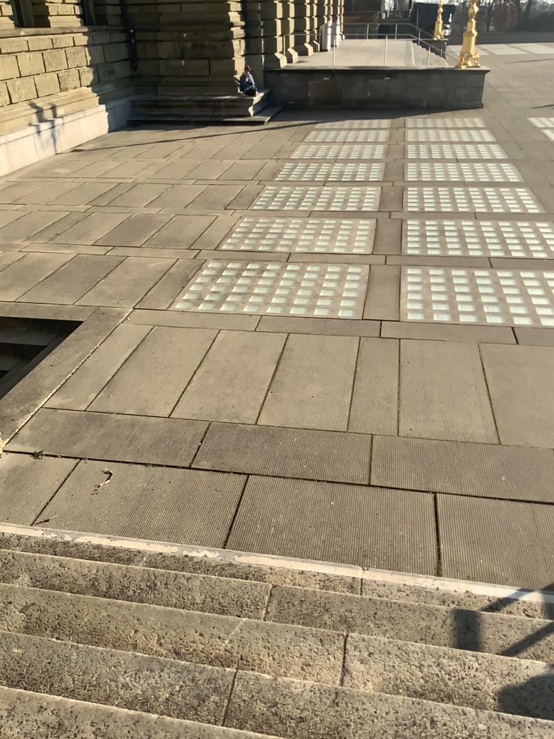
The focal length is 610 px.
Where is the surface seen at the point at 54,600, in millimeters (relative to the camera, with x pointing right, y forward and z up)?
(-1056, 2916, -1142)

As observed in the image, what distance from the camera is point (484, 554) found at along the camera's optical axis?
143 inches

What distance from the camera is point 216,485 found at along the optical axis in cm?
426

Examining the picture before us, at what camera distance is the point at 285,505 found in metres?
4.06

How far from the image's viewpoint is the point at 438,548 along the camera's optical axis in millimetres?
3682

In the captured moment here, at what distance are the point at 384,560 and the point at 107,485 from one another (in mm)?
1961

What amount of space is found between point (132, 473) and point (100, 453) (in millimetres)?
384

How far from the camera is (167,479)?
14.2 ft

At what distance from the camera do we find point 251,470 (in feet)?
14.4

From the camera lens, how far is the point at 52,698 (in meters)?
2.22

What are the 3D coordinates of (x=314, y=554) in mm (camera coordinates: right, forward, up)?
(233, 3670, -1159)

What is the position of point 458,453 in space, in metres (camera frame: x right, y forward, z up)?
(1.36, 4.54, -0.68)

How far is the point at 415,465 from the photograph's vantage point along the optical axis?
4.43 metres

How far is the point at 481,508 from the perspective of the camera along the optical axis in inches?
157
